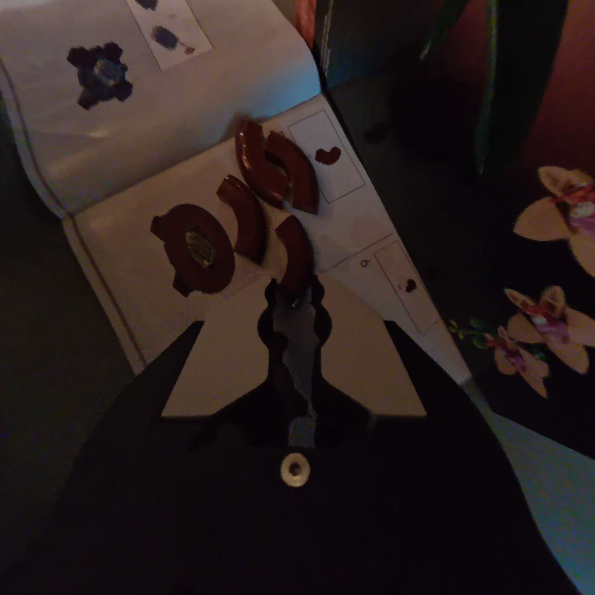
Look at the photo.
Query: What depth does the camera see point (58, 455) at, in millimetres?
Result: 138 millimetres.
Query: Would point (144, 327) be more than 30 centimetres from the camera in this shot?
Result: No.
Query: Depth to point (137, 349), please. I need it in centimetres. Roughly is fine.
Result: 14 centimetres.
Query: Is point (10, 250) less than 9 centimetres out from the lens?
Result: No.
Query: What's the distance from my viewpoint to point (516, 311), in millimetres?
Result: 95 millimetres.
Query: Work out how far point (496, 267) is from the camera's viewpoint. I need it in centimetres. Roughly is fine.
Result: 9 centimetres.
